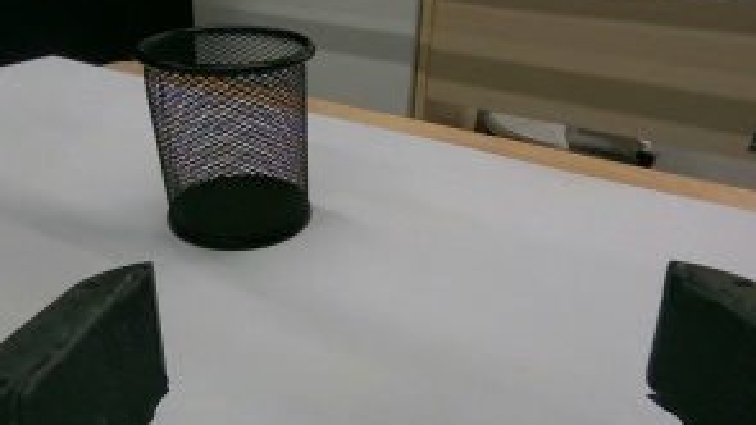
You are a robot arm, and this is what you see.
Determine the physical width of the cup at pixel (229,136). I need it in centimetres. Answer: The cup at pixel (229,136): about 7.5cm.
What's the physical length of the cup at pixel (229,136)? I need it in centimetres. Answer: Roughly 12.6cm at its longest.
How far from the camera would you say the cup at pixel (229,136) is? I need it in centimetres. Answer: About 26.7cm.
